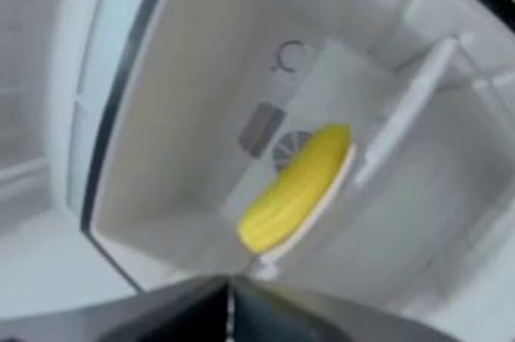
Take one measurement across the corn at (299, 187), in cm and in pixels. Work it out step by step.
Actual size ≈ 14.4 cm
Edges: (248, 247), (350, 129)
Size in the image = sqrt((350 - 248)^2 + (247 - 129)^2) = 156 px
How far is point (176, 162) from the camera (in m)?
0.312
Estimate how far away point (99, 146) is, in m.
0.209
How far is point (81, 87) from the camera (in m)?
1.251
